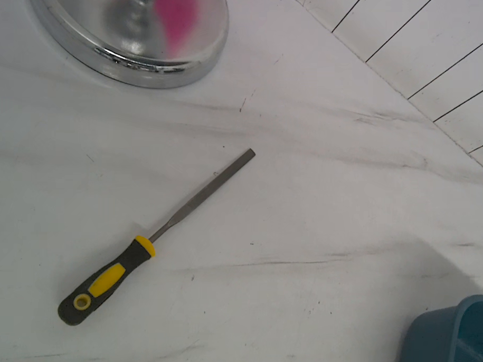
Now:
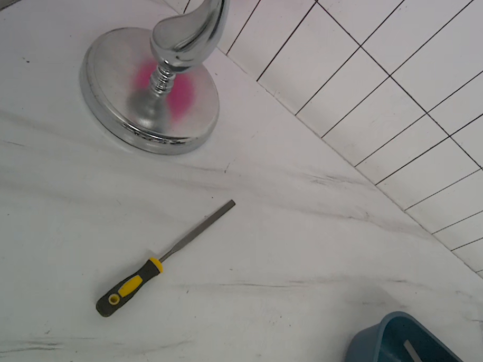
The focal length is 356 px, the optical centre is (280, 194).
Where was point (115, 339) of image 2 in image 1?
[92, 353]
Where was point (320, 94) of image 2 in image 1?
[366, 0]
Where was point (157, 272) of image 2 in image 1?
[146, 256]
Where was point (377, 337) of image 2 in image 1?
[452, 327]
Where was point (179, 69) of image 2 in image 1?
out of view
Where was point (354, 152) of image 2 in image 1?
[408, 80]
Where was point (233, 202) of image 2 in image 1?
[251, 152]
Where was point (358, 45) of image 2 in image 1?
out of view
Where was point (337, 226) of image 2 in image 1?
[387, 178]
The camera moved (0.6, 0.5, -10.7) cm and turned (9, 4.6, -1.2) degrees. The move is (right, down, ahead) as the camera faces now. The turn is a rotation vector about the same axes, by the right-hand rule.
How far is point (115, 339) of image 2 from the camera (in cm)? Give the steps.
In image 1: (92, 353)
Lens distortion: small, but non-square pixels can throw off triangulation
Estimated depth ≈ 29.1 cm
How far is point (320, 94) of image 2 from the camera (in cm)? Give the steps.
In image 1: (366, 0)
Lens distortion: small, but non-square pixels can throw off triangulation
Estimated depth ≈ 54.4 cm
